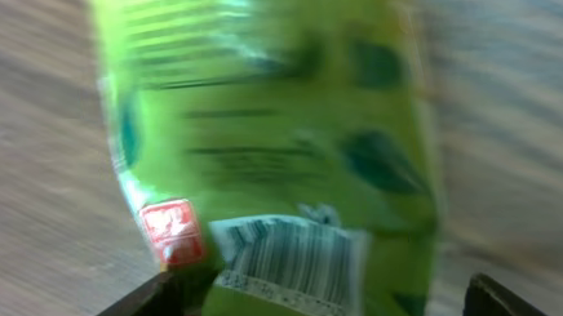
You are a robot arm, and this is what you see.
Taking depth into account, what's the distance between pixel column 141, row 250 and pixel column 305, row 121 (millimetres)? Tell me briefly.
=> Between pixel column 141, row 250 and pixel column 305, row 121, the distance is 76 mm.
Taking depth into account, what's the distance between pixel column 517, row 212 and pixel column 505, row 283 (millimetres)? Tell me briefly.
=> Between pixel column 517, row 212 and pixel column 505, row 283, the distance is 20 mm.
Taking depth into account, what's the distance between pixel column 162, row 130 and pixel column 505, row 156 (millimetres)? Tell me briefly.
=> Between pixel column 162, row 130 and pixel column 505, row 156, the distance is 80 mm.
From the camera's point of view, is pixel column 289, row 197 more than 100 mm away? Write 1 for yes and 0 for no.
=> 0
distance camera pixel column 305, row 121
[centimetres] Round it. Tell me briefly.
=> The distance between the lens and pixel column 305, row 121 is 8 cm.
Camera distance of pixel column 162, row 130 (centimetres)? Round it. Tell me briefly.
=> Seen from the camera, pixel column 162, row 130 lies at a depth of 9 cm.
